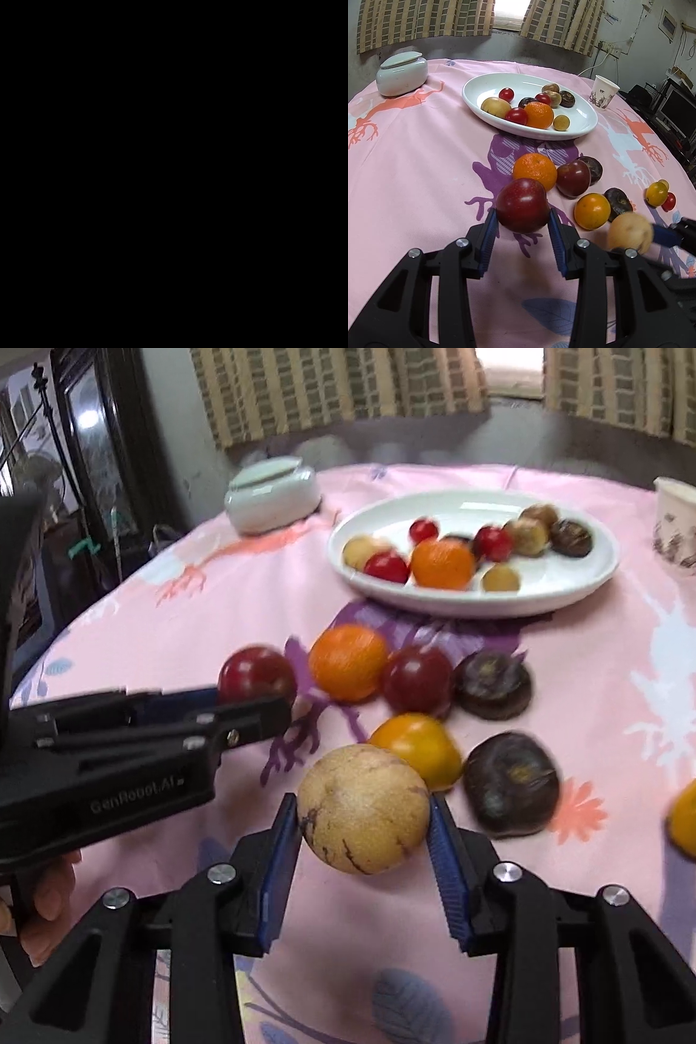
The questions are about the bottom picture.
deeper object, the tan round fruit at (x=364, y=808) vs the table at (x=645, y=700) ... The table.
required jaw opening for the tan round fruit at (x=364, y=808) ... 41 mm.
